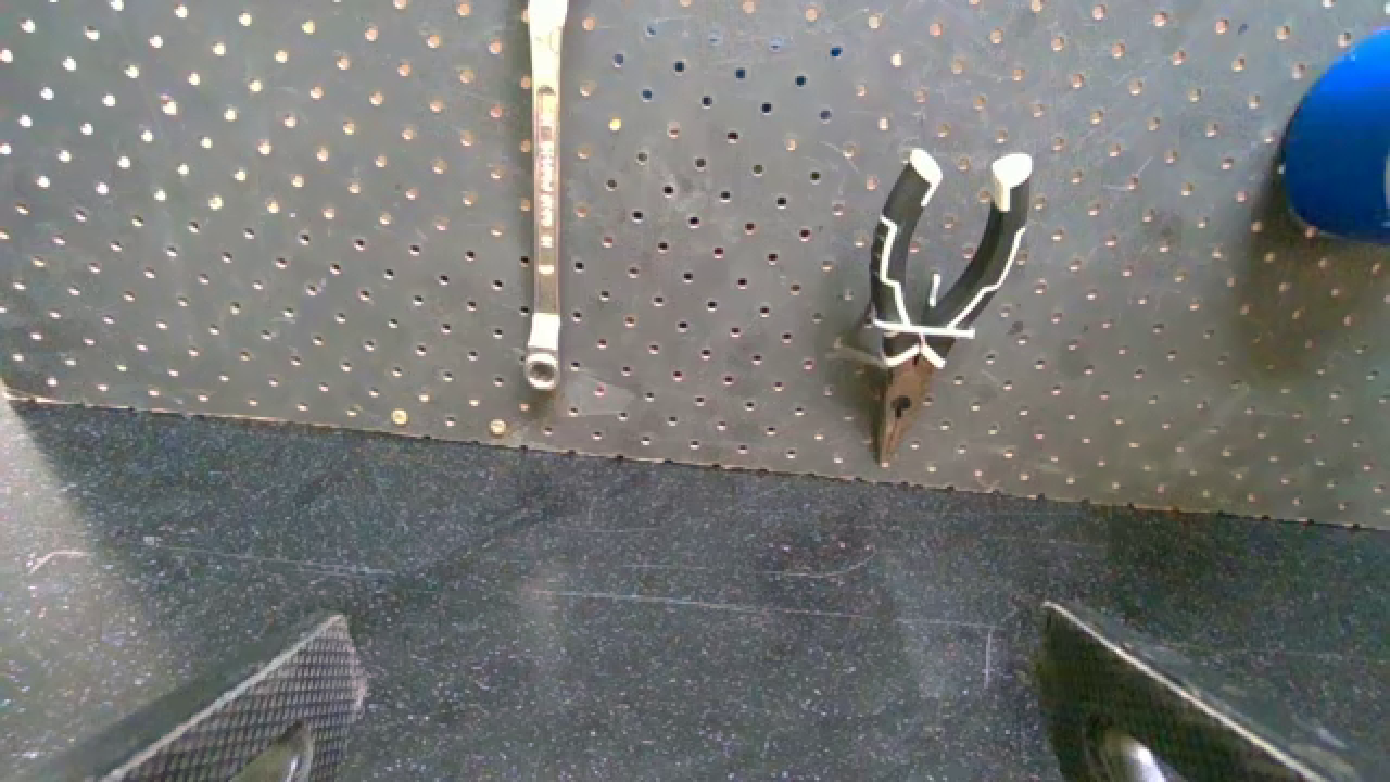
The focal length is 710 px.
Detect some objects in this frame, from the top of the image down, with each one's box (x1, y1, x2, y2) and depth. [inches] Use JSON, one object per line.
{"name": "metal wrench", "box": [523, 0, 567, 391], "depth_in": 12.0}
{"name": "black and white pliers", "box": [869, 150, 1034, 465], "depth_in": 12.5}

